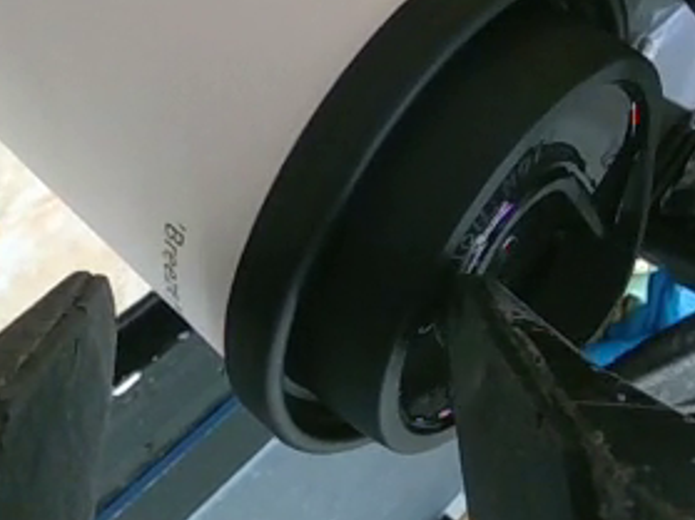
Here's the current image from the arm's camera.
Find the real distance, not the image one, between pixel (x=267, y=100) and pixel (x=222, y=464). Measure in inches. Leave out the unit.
13.3

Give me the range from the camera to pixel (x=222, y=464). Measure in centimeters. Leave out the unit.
45.7

